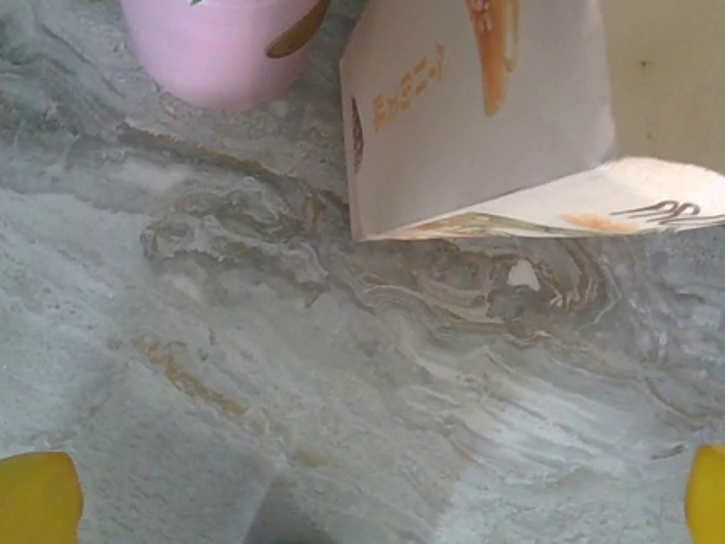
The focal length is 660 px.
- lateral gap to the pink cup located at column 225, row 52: left: 2.7 inches
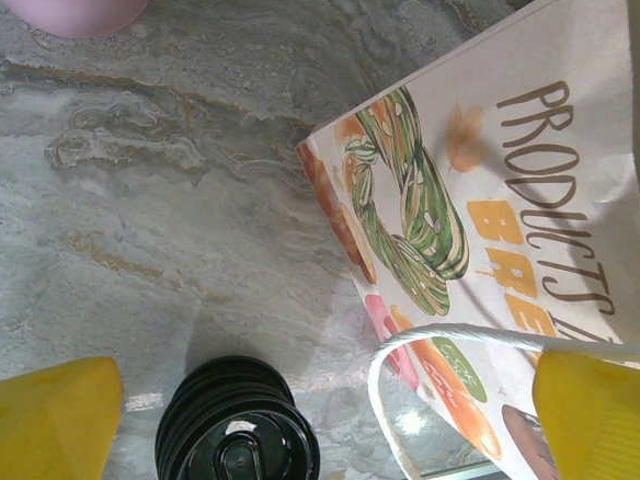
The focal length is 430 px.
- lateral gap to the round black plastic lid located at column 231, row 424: left: 2.1 inches
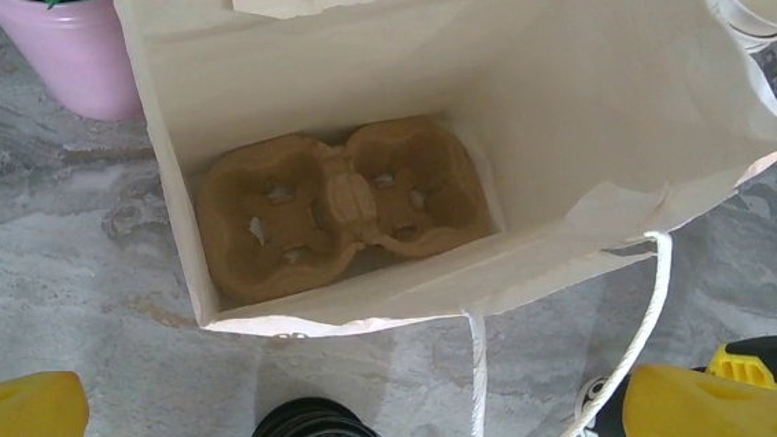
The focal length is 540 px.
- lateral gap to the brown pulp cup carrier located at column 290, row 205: left: 1.8 inches
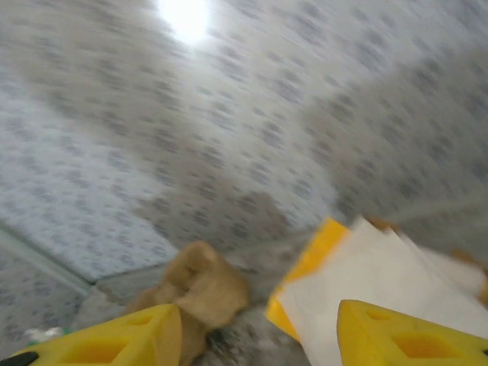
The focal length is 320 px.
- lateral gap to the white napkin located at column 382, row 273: right: 7.3 inches
